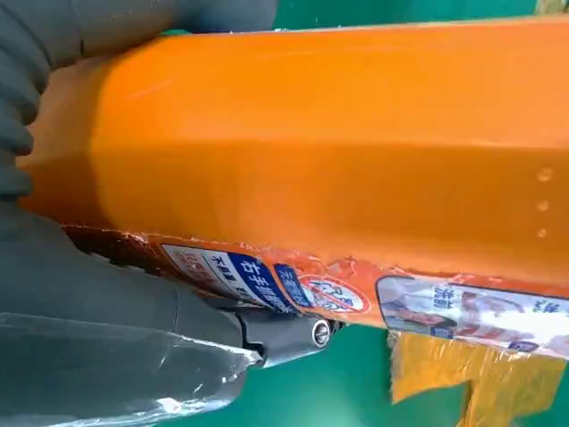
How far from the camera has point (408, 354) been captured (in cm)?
42.5

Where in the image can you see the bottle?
(380,151)

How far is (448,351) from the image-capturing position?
44.5cm

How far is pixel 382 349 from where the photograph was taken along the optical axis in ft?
1.389

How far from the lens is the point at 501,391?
0.514 m
